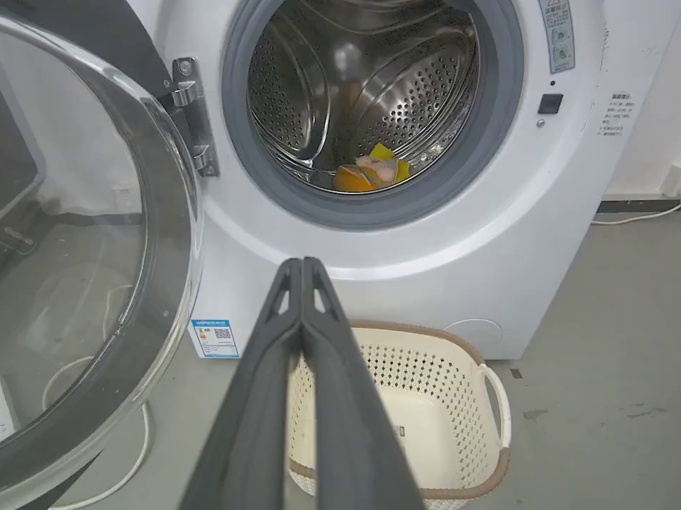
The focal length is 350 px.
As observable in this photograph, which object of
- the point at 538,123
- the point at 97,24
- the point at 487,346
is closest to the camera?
the point at 97,24

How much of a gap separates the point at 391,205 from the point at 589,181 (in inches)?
9.56

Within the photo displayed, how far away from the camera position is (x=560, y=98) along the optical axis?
0.404m

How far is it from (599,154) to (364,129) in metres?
0.470

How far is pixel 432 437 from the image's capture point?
1.903ft

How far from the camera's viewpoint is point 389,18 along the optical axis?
639 millimetres

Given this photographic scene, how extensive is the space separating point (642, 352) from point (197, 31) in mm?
947

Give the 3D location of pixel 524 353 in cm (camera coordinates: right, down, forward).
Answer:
(36.5, 19.8, 72.5)

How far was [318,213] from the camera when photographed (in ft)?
1.617

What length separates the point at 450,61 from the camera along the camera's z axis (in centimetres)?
65.4

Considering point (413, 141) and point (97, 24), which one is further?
point (413, 141)

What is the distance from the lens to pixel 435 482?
20.64 inches

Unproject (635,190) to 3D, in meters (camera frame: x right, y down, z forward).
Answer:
(0.872, -0.193, 1.073)

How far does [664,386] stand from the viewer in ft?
2.179

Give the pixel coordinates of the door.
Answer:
(18, 241)

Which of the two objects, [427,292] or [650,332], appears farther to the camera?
[650,332]

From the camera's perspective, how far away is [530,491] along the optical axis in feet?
1.734

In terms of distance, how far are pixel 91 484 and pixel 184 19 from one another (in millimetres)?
679
